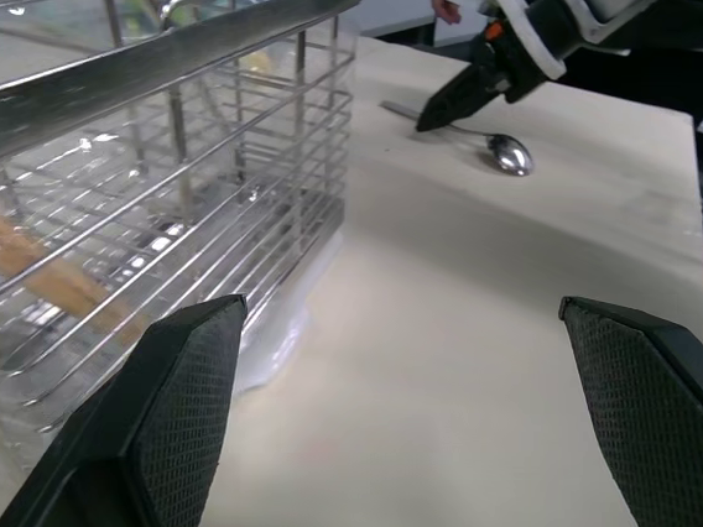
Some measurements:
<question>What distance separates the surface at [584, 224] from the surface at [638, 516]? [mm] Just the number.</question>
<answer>303</answer>
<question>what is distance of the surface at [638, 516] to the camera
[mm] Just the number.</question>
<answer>74</answer>
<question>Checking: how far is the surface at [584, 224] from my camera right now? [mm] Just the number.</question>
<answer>343</answer>
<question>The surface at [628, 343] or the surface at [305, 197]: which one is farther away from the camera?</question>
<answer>surface at [305, 197]</answer>
